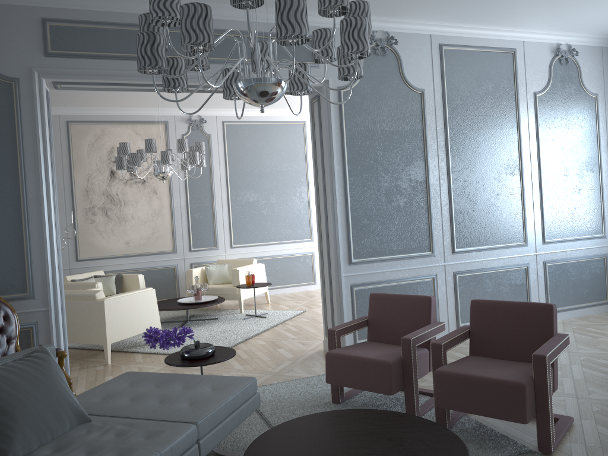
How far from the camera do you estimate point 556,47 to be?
16.6 ft

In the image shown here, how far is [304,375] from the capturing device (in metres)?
3.85

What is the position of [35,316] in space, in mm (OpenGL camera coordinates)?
(-1757, -642, -3451)

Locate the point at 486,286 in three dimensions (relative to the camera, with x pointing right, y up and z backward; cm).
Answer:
(165, -61, -474)

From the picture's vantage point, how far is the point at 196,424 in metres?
2.13

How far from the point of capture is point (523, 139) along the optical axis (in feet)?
16.1

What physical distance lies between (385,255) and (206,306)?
2347mm

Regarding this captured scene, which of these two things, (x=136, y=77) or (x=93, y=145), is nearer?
(x=136, y=77)

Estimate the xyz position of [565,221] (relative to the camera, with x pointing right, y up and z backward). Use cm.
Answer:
(253, -3, -509)

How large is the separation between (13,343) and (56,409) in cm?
144

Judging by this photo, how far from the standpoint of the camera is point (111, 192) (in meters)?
7.05

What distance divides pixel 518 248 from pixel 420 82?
5.86 ft

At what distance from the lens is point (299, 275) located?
26.2ft

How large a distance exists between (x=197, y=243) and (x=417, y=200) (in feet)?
12.7

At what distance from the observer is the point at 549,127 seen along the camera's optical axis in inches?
198

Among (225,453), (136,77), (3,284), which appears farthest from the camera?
(136,77)

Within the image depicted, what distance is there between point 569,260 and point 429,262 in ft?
5.18

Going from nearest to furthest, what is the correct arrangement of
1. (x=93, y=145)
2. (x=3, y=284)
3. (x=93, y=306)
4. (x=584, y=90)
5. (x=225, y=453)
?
(x=225, y=453) → (x=3, y=284) → (x=93, y=306) → (x=584, y=90) → (x=93, y=145)

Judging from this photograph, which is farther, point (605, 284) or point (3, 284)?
point (605, 284)

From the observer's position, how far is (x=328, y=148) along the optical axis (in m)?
4.22

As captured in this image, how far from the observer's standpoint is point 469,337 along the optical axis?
300 cm

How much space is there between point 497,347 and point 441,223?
1.83 meters
